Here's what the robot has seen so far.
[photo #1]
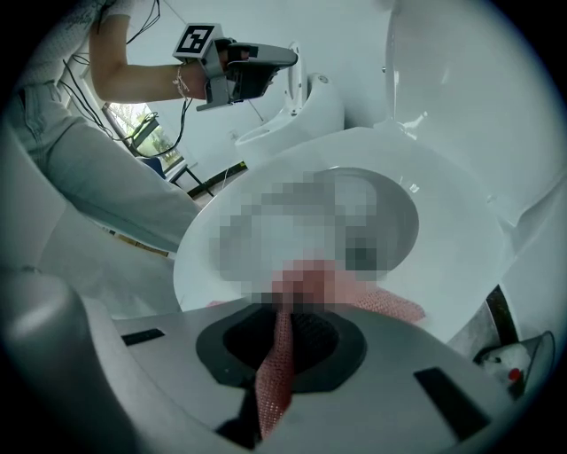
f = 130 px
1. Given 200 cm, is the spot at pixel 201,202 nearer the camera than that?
Yes
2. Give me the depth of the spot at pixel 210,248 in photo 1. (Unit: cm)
20.7
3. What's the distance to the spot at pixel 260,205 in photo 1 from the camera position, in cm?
25.5
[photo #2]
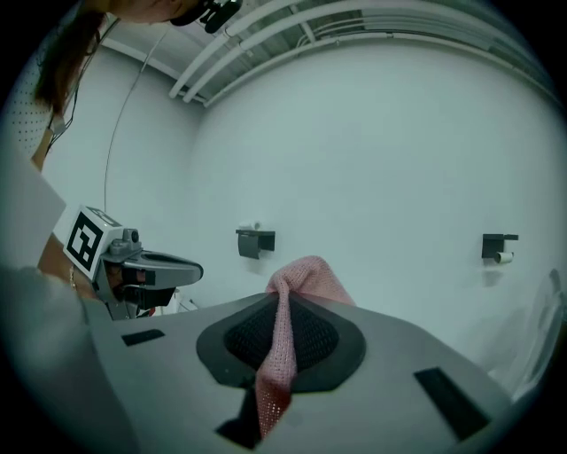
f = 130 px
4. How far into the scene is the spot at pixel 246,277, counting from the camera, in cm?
73.9
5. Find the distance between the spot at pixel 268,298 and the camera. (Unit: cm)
9.5
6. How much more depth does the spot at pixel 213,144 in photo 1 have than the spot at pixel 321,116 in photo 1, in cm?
68.3
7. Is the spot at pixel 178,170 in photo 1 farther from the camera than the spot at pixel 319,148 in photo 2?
Yes
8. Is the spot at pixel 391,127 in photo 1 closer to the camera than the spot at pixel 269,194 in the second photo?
Yes
